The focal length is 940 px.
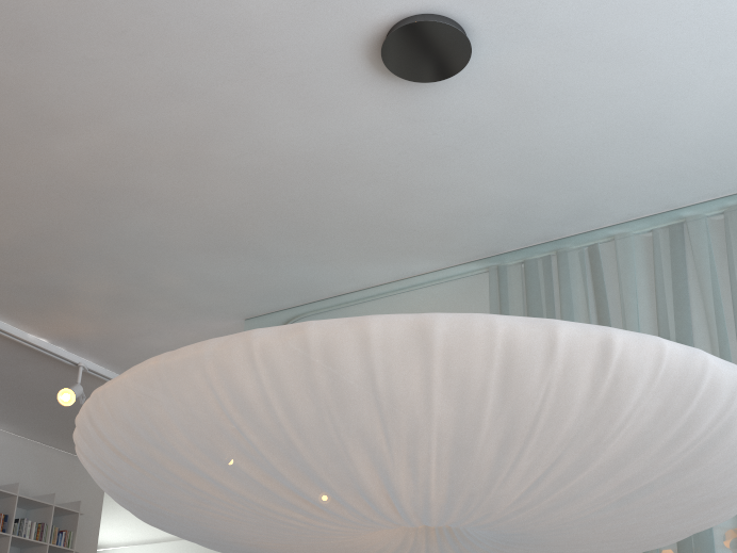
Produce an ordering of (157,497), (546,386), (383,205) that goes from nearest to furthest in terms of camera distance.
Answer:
(546,386) < (157,497) < (383,205)

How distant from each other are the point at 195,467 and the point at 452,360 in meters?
0.52

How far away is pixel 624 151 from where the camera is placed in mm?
2970

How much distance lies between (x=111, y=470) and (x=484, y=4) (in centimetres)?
147

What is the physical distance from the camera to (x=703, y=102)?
275cm

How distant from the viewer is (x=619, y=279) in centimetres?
325

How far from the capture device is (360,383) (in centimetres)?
139

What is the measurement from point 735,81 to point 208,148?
5.14ft

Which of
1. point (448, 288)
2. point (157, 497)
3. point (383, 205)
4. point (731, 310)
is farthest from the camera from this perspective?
point (448, 288)

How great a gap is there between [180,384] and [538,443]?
1.87 ft

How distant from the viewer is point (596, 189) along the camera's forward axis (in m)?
3.16

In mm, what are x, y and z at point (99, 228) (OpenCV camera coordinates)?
(-973, -171, 3439)

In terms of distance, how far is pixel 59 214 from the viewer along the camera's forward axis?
3359 mm

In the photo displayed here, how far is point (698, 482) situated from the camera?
1626 millimetres

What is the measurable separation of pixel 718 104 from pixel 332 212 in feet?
4.24

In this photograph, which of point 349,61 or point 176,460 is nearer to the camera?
point 176,460

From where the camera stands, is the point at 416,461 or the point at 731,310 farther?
the point at 731,310

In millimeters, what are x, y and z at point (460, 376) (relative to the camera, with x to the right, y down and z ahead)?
(135, 146, 1369)

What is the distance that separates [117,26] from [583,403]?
1703mm

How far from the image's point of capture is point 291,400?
1.42 metres

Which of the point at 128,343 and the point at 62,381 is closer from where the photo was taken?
the point at 128,343

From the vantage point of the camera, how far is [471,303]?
353 centimetres

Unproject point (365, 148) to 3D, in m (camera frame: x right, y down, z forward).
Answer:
(-0.01, -0.40, 2.98)
